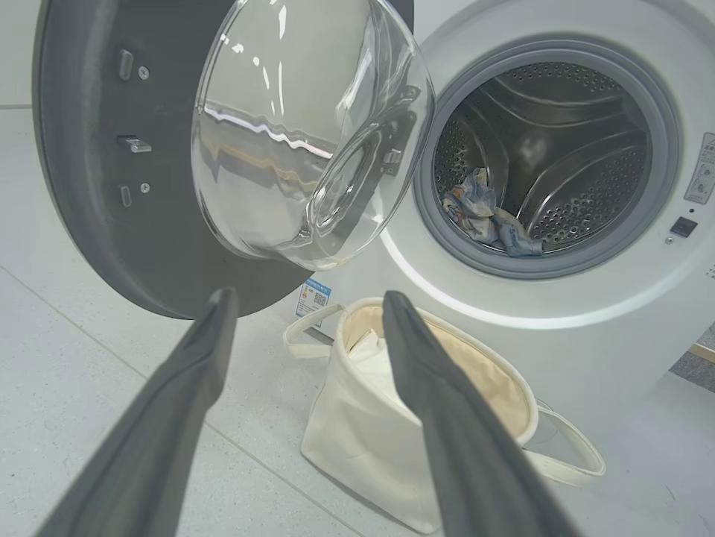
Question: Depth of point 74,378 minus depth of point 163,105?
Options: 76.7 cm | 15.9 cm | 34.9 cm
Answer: 34.9 cm

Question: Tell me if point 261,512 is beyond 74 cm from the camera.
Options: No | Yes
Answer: No

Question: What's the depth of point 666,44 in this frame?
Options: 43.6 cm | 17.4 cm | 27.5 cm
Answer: 43.6 cm

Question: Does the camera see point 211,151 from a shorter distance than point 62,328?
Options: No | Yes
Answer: Yes

